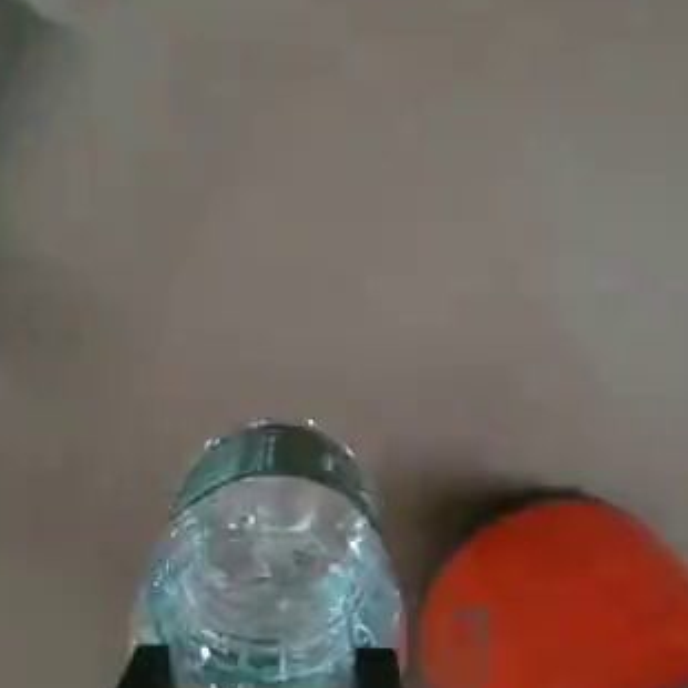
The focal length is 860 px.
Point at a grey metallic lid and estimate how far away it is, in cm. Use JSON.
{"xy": [269, 449], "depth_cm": 20.2}
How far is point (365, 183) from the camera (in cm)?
49.8
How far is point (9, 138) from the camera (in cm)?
47.2
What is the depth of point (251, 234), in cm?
50.0
